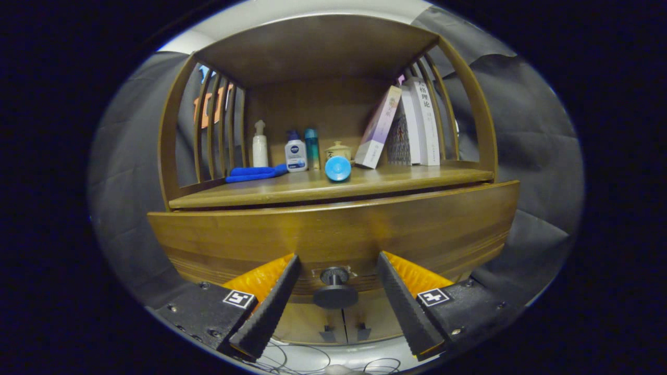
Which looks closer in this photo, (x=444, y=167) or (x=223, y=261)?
(x=223, y=261)

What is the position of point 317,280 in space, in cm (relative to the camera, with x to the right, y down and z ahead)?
(-2.3, 11.2, 15.5)

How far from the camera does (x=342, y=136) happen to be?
52.8 centimetres

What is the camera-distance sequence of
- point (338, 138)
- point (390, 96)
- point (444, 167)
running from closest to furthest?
1. point (444, 167)
2. point (390, 96)
3. point (338, 138)

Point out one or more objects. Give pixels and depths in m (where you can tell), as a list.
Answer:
- countertop (406,179)
- small lidded jar (338,150): 0.453 m
- teal bottle (312,148): 0.510 m
- dark round knob (335,286)
- blue cloth (255,173): 0.385 m
- white pump bottle (259,145): 0.474 m

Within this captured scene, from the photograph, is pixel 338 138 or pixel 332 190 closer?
pixel 332 190

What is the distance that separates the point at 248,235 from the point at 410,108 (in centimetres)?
44.5

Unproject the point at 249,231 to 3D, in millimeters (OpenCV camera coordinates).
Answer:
(-84, 46, 140)

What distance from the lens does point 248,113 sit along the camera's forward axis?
482 millimetres

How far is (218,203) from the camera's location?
0.159 meters

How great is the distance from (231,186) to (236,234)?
0.192 m

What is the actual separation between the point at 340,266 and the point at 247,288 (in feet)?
0.320

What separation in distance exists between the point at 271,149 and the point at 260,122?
114mm

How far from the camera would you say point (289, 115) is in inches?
19.79

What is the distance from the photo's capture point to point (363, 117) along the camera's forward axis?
1.702ft

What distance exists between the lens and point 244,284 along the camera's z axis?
81 mm

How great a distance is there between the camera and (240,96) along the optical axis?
423 mm

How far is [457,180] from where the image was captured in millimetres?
171
